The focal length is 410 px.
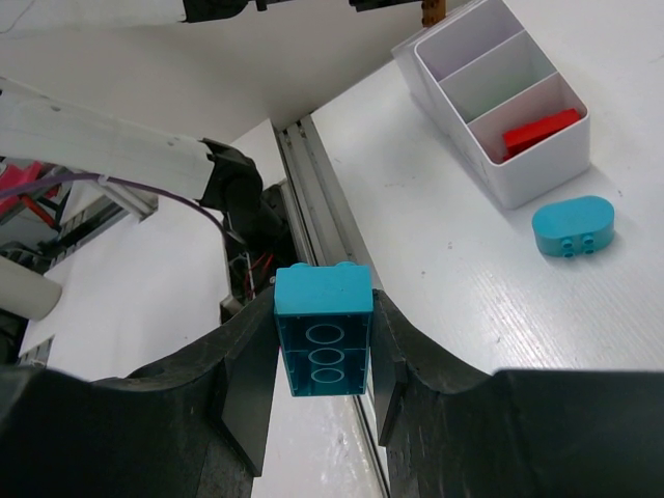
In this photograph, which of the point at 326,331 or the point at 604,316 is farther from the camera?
the point at 604,316

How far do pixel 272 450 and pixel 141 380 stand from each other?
376 mm

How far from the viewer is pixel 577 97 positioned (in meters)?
0.353

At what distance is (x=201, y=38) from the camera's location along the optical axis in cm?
63.4

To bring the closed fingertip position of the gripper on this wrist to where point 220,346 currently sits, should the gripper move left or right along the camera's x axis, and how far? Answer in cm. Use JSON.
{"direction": "left", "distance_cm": 2.1}

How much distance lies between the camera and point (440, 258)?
0.425 metres

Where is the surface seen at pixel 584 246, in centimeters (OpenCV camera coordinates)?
(20.8, 0.0, 34.4)

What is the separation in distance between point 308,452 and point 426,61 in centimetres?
40.8

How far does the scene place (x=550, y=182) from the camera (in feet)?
1.296

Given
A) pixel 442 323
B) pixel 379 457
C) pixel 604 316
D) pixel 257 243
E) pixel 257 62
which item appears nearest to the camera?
pixel 604 316

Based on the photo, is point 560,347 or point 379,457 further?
point 379,457

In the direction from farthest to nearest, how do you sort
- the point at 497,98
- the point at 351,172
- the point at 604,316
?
the point at 351,172 → the point at 497,98 → the point at 604,316

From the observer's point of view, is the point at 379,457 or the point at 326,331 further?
the point at 379,457

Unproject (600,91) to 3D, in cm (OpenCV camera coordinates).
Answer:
(28.4, -16.9, 44.2)

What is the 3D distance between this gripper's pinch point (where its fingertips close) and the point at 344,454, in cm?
26.6

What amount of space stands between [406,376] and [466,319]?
324 mm

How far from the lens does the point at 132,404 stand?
46 millimetres

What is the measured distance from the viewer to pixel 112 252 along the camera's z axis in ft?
2.542

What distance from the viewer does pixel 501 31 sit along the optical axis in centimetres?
41.6

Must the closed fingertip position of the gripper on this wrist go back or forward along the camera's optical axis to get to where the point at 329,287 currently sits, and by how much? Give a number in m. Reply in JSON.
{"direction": "back", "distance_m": 0.018}

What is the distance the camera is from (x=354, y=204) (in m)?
0.534

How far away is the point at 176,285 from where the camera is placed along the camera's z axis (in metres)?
0.619

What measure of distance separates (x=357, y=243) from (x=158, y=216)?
1.507 feet

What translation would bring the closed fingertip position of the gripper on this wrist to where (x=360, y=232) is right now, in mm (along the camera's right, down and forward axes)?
(30, -35, 352)

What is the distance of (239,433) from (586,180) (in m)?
0.416

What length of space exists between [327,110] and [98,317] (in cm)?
52.1

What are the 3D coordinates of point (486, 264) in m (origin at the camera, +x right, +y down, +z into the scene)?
(0.142, 0.017, 0.397)
